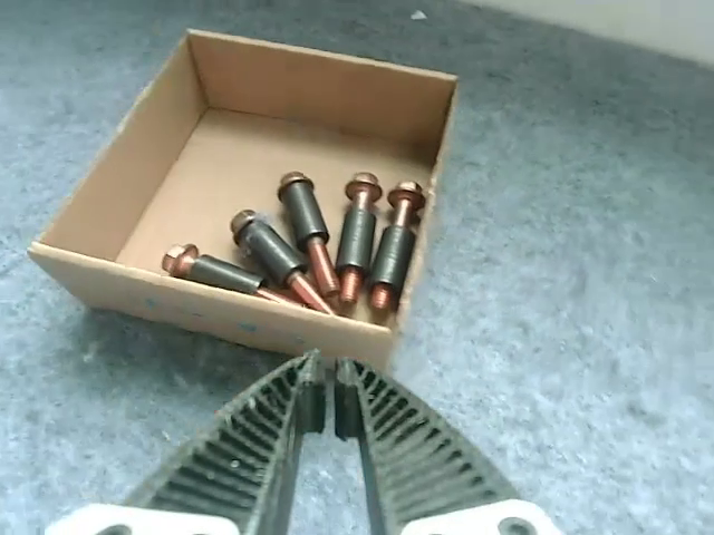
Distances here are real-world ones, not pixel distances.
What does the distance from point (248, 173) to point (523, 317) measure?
0.169 meters

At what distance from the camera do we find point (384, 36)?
1.160ft

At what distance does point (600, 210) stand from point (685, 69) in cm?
14.6

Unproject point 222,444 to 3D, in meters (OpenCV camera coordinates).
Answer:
(-0.026, 0.032, 0.091)

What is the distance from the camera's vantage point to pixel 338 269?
24.4 centimetres

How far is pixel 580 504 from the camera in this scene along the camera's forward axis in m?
0.205

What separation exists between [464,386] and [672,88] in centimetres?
25.3

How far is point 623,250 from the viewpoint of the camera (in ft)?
0.878

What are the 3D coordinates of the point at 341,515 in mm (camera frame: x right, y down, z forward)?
(-11, 99, 202)

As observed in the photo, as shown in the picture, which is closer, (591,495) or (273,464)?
(273,464)

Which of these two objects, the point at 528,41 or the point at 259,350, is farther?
the point at 528,41

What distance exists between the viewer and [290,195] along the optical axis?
26.3 cm

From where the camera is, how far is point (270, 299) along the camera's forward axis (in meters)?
0.228

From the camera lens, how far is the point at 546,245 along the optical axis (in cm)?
26.8

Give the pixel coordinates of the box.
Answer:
[240,317]

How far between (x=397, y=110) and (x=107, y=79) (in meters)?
0.195

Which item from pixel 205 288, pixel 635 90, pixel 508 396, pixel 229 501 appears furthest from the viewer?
pixel 635 90

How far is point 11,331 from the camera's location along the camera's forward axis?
0.784 ft
